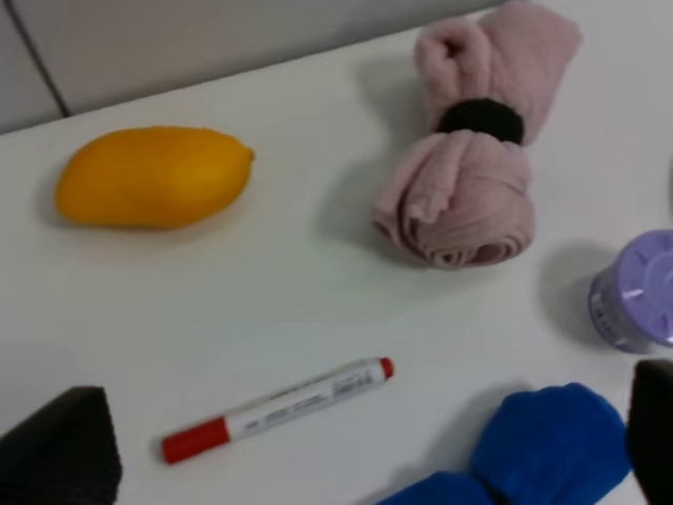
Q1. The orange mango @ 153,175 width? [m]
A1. 0.059 m

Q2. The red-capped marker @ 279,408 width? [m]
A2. 0.017 m

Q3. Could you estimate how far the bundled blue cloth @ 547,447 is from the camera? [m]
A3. 0.334 m

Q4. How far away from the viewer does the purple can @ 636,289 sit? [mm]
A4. 361 mm

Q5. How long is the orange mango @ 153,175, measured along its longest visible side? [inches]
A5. 4.2 in

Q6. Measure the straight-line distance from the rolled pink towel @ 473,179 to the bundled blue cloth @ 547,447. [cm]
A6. 14.7 cm

